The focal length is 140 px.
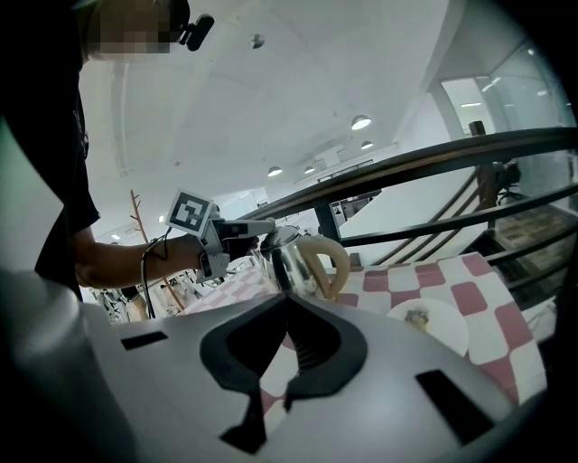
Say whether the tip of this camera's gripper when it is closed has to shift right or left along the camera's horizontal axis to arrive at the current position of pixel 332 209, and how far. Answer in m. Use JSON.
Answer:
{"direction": "right", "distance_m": 0.165}

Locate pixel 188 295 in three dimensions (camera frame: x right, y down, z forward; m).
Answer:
(-2.316, 1.514, 2.507)

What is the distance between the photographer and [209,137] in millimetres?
2814

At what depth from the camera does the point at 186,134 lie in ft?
7.716

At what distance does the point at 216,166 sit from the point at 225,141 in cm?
100.1

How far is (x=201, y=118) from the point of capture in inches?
86.91

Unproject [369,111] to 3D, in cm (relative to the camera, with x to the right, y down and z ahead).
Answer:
(258.2, -378.3, 319.2)

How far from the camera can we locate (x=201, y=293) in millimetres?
2121

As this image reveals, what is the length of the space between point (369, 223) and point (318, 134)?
4.298m

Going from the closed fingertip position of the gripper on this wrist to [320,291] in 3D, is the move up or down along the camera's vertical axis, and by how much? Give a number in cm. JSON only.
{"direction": "down", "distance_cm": 8.2}

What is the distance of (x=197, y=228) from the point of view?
18.9 cm

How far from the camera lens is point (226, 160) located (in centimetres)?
392.0

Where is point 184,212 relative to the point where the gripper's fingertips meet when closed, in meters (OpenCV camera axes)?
(-0.157, -0.080, 0.075)

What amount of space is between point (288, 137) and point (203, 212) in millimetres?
5036

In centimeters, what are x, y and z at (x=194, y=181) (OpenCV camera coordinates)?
(-315.2, -158.1, 384.5)

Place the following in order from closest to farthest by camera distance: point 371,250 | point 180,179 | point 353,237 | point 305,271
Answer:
point 305,271 < point 353,237 < point 371,250 < point 180,179

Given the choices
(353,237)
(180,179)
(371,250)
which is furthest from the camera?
(180,179)

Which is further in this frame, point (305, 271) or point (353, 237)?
point (353, 237)

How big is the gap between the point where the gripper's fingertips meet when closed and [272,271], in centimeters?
18.2

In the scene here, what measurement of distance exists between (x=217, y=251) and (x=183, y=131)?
3.825 meters

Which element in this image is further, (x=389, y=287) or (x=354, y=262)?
(x=354, y=262)

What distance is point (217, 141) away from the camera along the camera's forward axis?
3.078 meters

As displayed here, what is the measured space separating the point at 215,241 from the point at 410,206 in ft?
6.828

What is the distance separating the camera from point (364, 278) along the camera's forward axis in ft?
1.120

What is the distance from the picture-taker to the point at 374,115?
3.317 metres

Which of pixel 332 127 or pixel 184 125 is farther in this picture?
pixel 332 127

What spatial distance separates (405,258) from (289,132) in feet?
15.031
